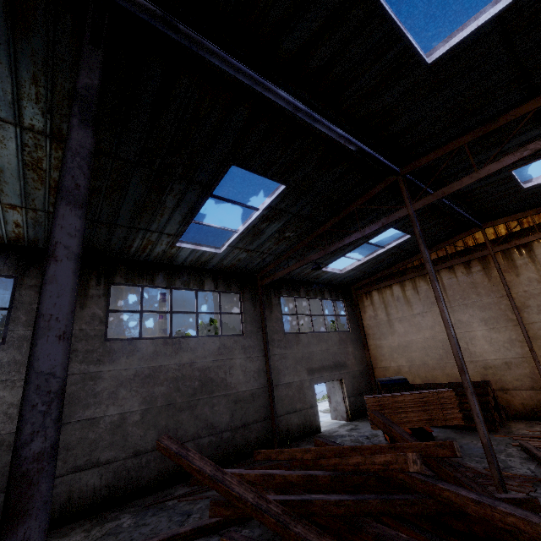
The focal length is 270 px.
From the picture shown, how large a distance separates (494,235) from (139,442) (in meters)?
17.2

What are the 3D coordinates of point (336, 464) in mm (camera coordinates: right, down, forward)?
(1386, 4051, 5648)

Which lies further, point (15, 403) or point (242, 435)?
point (242, 435)

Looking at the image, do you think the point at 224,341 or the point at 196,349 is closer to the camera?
the point at 196,349

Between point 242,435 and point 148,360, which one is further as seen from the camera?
point 242,435

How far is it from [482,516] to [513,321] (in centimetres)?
1151

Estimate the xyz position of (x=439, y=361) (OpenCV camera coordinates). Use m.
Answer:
(8.90, 4.77, 14.20)

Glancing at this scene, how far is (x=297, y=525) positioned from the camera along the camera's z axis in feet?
12.4

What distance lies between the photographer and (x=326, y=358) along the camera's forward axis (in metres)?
15.2

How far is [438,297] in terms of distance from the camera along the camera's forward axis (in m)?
7.13

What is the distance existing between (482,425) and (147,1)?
1031cm

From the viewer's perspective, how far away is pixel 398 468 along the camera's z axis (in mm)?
4047

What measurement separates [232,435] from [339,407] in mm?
7296

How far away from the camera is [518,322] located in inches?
463

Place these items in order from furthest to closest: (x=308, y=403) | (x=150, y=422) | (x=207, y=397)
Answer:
1. (x=308, y=403)
2. (x=207, y=397)
3. (x=150, y=422)

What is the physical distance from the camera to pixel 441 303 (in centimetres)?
705

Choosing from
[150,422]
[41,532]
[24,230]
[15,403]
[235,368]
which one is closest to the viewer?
[41,532]

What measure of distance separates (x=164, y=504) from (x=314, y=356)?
354 inches

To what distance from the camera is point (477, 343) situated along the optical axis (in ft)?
42.8

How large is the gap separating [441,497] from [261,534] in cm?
393

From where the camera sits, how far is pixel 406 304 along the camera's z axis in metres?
15.9

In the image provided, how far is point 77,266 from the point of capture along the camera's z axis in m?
2.39

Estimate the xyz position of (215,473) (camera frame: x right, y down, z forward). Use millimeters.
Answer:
(-926, 3452, 4594)
